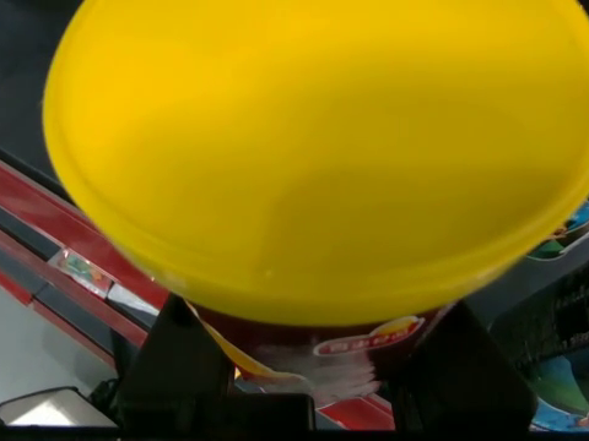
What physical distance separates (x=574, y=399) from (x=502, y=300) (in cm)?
11.2

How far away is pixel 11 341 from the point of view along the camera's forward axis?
1.036 meters

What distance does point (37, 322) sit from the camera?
106.0cm

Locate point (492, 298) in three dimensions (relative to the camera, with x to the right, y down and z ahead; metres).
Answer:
(0.135, 0.054, 0.284)

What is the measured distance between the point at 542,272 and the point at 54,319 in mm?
1130

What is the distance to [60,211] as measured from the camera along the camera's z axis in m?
0.284

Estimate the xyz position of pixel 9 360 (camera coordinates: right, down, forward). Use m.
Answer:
(-0.759, 0.374, 1.014)

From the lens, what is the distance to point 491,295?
284 mm

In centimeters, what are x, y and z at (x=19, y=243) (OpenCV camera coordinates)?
(-50.6, 4.2, 70.1)

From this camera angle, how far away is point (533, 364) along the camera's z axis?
190mm

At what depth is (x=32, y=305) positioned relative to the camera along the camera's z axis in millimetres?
1053

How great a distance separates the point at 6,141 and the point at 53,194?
0.071 meters

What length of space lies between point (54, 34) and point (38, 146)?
0.154 metres

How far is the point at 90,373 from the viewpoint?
1.017 metres

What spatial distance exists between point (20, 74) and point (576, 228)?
46.6 centimetres

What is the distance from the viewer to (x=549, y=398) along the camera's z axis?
188mm

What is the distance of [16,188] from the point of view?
0.297 m

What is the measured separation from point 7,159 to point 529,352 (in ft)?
1.206
